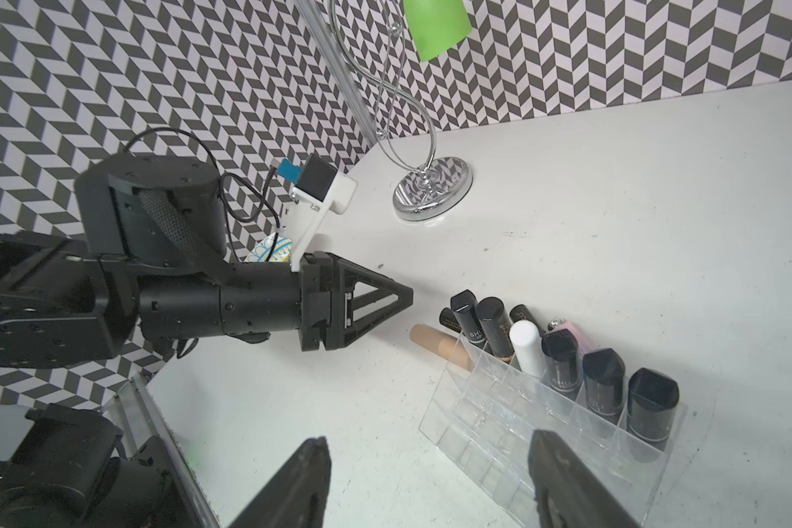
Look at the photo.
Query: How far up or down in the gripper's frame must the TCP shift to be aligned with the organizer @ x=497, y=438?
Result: Down: 0.147 m.
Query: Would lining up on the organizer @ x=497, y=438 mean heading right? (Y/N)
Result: Y.
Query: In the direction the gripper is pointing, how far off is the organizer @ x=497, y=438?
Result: About 0.111 m.
